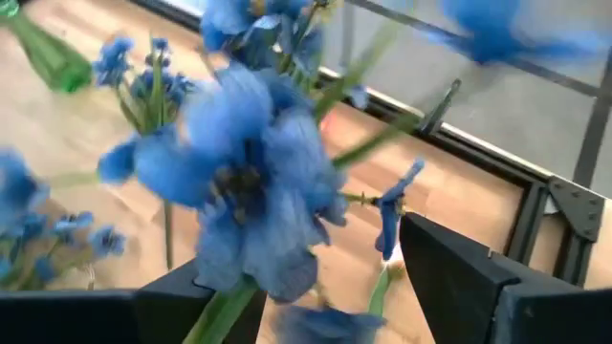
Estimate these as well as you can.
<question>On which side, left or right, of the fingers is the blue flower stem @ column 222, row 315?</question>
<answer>left</answer>
